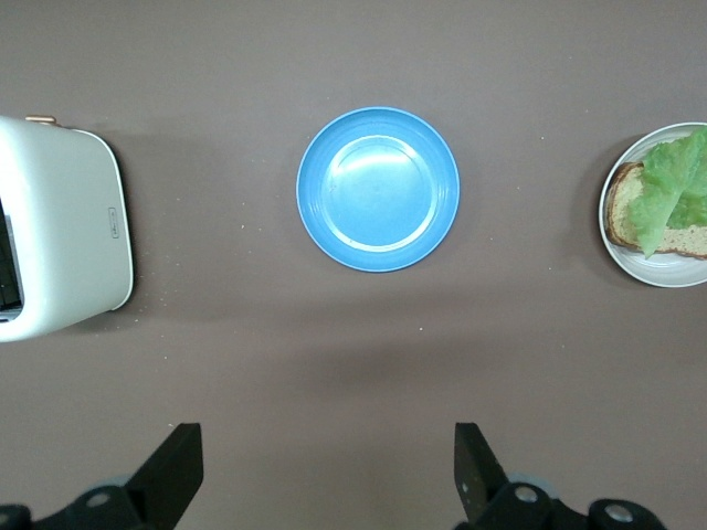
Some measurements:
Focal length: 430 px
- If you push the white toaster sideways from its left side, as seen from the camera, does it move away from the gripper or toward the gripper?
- Toward the gripper
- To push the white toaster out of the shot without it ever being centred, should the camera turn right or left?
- Right
